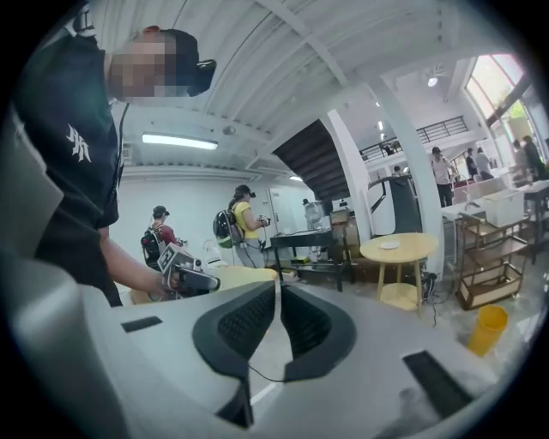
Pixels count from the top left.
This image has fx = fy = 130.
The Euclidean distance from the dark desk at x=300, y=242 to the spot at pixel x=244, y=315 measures 1423mm.
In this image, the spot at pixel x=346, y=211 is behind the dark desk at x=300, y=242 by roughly 403mm.
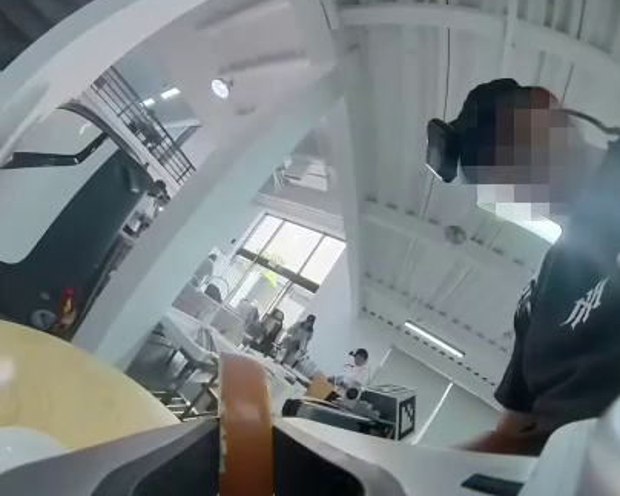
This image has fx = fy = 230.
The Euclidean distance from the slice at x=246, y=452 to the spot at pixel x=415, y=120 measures 1958mm.
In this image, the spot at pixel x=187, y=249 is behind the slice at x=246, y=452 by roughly 751mm.
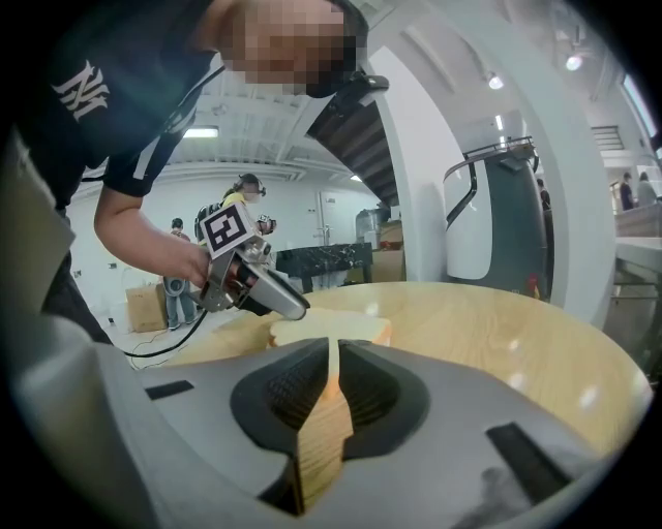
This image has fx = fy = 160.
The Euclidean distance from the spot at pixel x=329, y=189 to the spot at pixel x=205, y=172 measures 2370mm.
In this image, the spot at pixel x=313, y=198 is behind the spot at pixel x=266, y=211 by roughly 450mm.
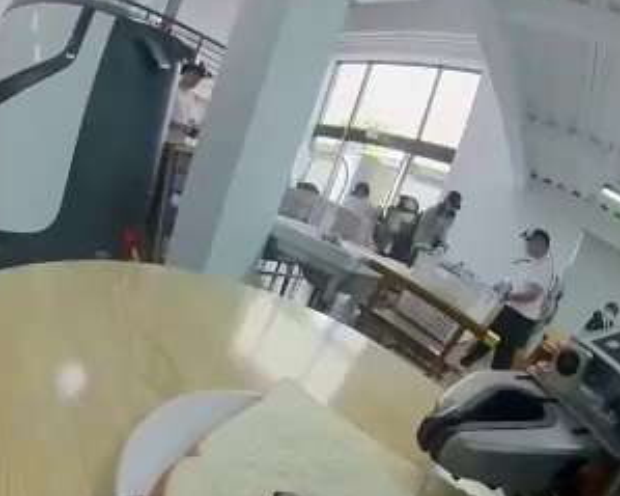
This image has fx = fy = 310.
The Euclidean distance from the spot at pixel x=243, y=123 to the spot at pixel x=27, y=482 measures 805mm.
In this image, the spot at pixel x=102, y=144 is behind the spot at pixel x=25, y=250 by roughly 138mm.
